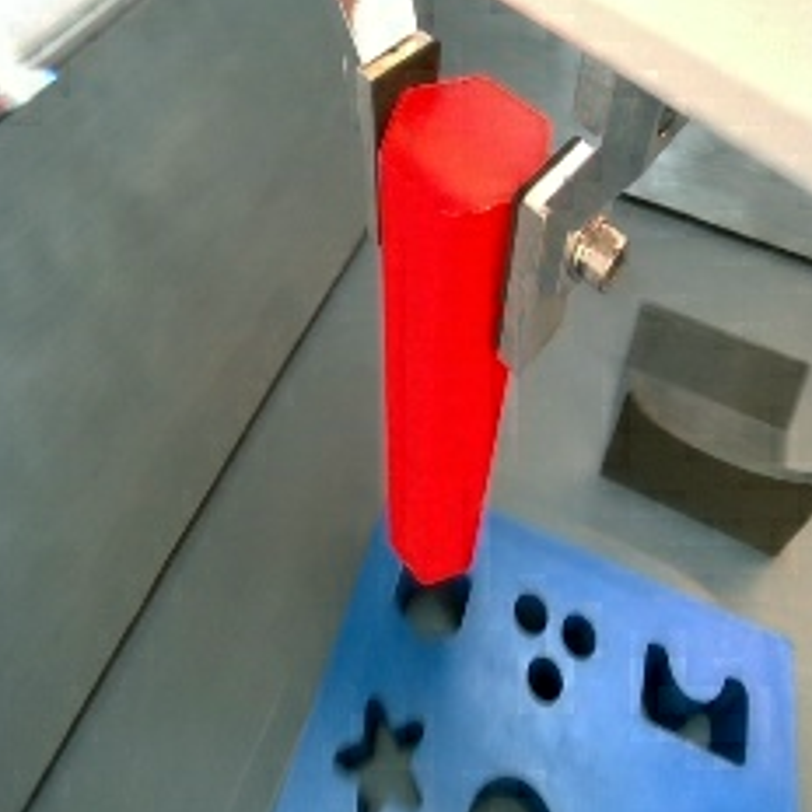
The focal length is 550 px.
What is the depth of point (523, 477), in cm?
39.6
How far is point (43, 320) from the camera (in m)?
0.324
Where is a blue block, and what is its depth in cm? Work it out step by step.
Location: (575, 684)
Edge pixels: (330, 670), (792, 670)
Span in the image = 792 − 330 = 462 px
Actual span ≈ 24.2 cm
Distance = focal length × actual span / span in the image = 550 × 24.2 / 462 = 28.8 cm
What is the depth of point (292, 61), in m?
0.468
